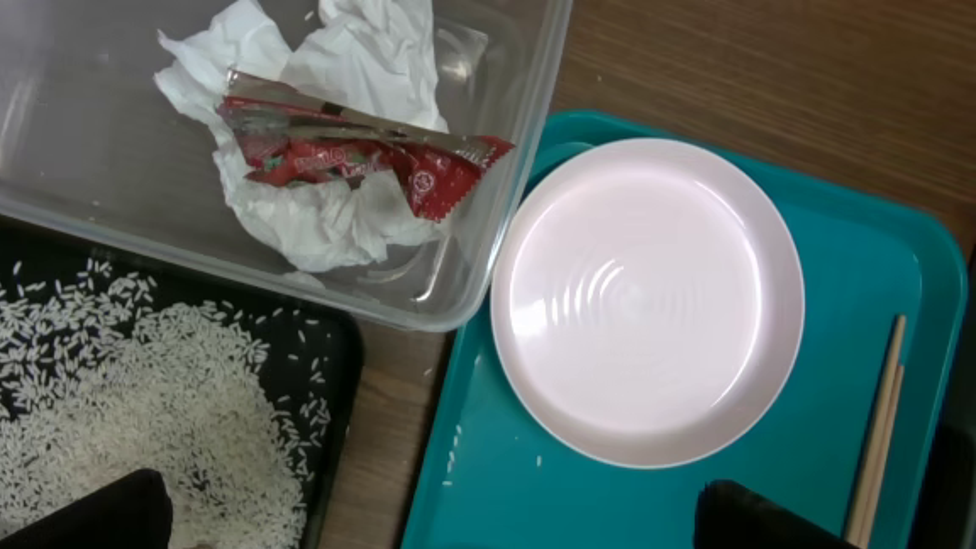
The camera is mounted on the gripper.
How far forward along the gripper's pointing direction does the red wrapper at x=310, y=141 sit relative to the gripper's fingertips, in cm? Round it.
Estimated 19 centimetres.
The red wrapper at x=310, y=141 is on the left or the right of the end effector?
Left.
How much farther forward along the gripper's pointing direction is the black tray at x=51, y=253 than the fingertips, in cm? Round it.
21 centimetres ahead.
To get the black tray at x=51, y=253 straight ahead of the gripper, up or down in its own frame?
You'd move down.
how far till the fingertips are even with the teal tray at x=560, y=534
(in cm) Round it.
16 centimetres or so.
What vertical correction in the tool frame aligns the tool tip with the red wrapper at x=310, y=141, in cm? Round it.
Go 3 centimetres up.
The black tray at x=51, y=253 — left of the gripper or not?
Yes.
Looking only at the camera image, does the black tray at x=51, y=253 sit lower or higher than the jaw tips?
In the camera image, the black tray at x=51, y=253 appears higher than the jaw tips.
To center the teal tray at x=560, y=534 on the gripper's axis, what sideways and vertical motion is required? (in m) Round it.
Move the gripper 0.07 metres to the right and 0.19 metres down.
